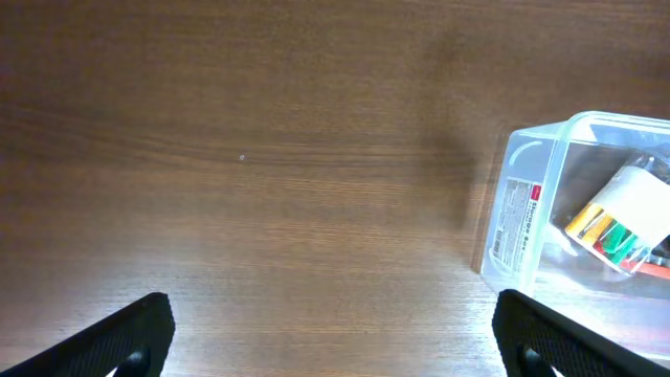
How far is pixel x=293, y=293 from pixel x=448, y=140, in inches?
9.0 in.
From the camera, how far is pixel x=334, y=314, in inches?
14.6 in.
Quick check: how far is pixel x=334, y=314 from pixel x=128, y=110, in inches?
11.8 in.
Tell me the distance from the camera to pixel x=292, y=54. Answer in inches.
13.1 in.
